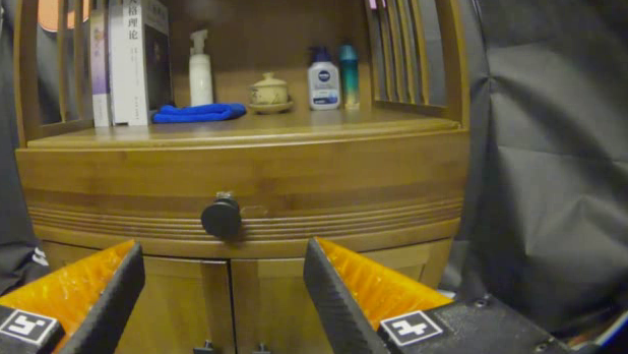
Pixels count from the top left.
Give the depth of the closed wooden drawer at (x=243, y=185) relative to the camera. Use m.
The z-distance from the camera to the closed wooden drawer at (x=243, y=185) is 0.313 metres.
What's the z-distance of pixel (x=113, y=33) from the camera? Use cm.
Pixel (x=113, y=33) lies at roughly 43.3 centimetres from the camera.
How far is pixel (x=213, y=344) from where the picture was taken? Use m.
From the viewpoint of this photo, pixel (x=213, y=344) is 0.373 metres away.
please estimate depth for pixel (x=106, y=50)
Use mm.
The distance between the lens and pixel (x=106, y=50) is 439 millimetres.
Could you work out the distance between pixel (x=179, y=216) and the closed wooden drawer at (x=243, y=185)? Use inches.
distance from pixel (x=179, y=216) to the closed wooden drawer at (x=243, y=185) is roughly 3.0 inches
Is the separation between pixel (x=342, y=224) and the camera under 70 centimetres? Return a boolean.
true
